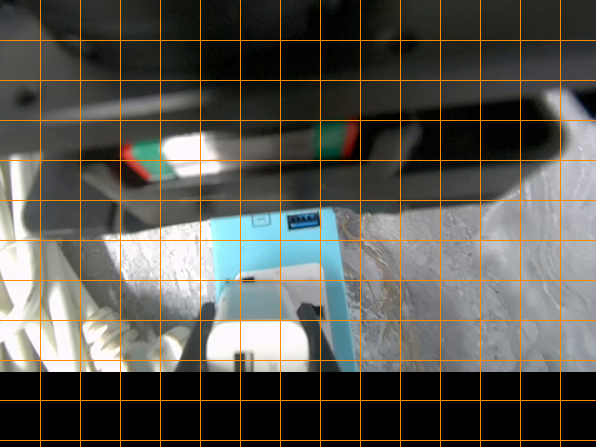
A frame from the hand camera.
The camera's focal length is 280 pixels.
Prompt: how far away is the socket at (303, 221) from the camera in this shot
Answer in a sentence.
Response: The photo places the socket at (303, 221) at a depth of 0.110 metres.

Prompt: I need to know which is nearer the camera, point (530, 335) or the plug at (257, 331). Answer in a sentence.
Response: Of point (530, 335) and the plug at (257, 331), the lower depth value goes to the plug at (257, 331).

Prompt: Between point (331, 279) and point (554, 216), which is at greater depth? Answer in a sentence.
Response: Of point (331, 279) and point (554, 216), the camera is farther from point (554, 216).

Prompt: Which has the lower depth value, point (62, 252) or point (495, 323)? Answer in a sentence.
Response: Between point (495, 323) and point (62, 252), the nearer to the camera turns out to be point (62, 252).

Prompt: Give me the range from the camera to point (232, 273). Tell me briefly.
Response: The range from the camera to point (232, 273) is 0.103 metres.

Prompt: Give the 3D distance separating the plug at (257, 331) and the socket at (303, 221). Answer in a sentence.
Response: The distance from the plug at (257, 331) to the socket at (303, 221) is 0.046 metres.

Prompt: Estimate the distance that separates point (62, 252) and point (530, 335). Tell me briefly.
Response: Between point (62, 252) and point (530, 335), the distance is 0.243 metres.

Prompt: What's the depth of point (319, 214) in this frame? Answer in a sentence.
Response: The estimated depth of point (319, 214) from the camera is 0.112 metres.

